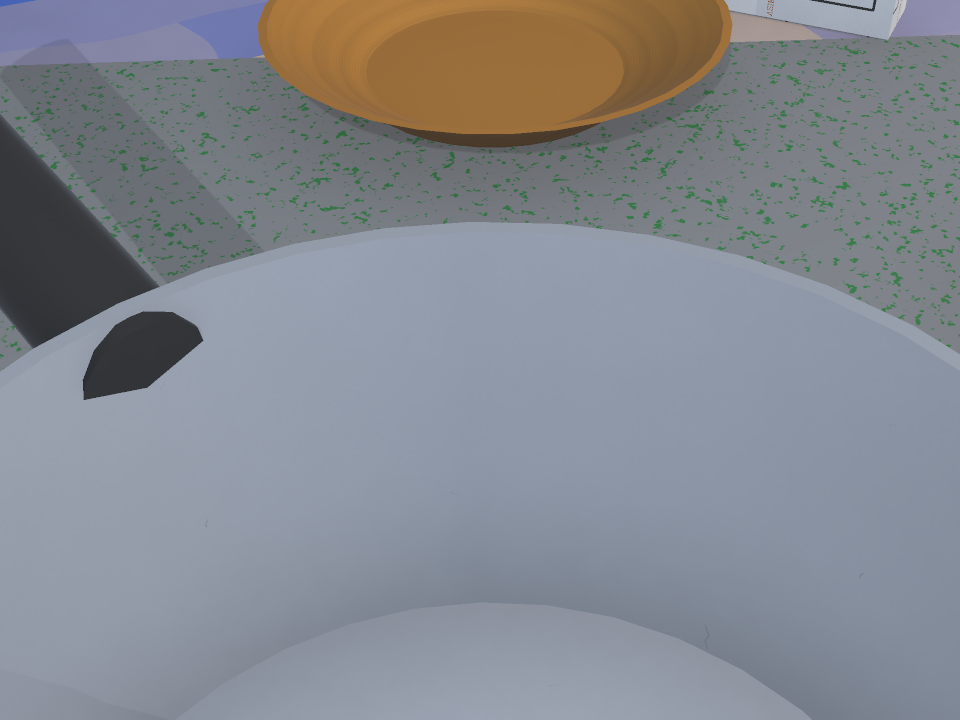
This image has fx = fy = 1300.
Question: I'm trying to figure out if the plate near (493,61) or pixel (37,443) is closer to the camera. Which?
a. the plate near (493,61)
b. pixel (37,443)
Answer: b

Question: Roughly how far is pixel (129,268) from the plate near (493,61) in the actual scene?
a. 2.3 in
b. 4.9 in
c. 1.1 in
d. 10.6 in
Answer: d

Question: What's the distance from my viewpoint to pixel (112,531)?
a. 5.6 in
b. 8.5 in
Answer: b

